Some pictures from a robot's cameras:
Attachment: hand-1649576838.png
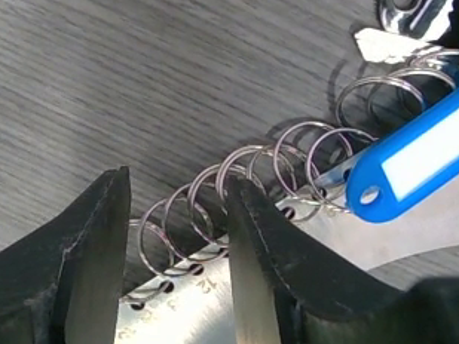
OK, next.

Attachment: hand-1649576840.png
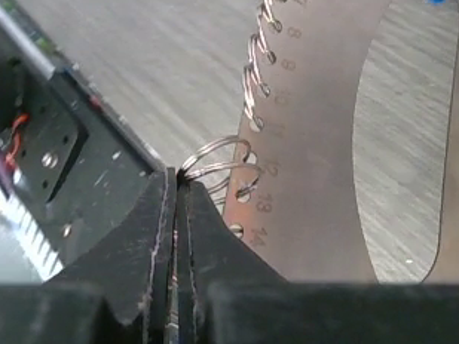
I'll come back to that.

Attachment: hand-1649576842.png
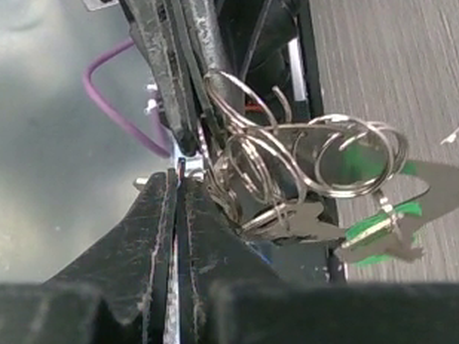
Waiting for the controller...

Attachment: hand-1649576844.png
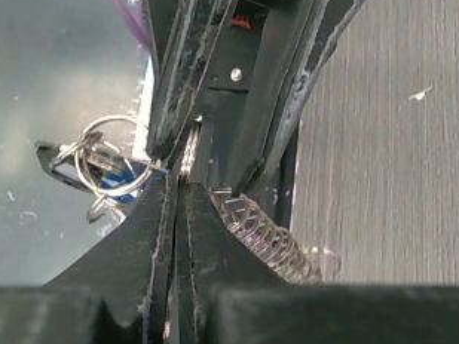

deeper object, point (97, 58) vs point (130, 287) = point (97, 58)
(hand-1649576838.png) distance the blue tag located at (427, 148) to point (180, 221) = 6.9 centimeters
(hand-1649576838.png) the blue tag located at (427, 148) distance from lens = 14.9 centimeters
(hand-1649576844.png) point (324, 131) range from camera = 50.5 centimeters
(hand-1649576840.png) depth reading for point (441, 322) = 3.5 centimeters
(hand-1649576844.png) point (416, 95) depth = 50.9 centimeters
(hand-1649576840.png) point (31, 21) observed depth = 46.3 centimeters
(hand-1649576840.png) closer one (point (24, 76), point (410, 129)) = point (410, 129)
